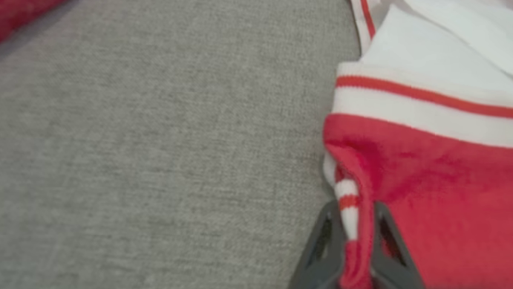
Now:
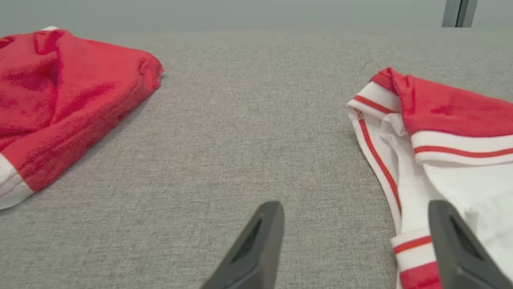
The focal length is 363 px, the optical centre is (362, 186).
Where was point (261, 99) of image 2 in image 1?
[284, 40]
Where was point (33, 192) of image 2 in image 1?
out of view
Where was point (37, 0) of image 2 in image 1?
out of view
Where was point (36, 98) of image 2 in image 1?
out of view
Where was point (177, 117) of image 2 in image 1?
[124, 44]
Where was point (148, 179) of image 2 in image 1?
[27, 180]
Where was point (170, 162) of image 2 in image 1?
[84, 144]
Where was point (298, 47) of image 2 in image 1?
out of view
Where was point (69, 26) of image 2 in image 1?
out of view
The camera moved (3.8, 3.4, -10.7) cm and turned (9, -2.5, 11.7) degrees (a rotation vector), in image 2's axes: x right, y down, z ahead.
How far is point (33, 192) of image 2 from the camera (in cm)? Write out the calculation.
Match in image 1: out of view, so can't triangulate
Estimated depth ~ 18.7 cm
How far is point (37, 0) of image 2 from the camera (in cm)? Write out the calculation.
Match in image 1: out of view, so can't triangulate
Estimated depth ~ 57.5 cm
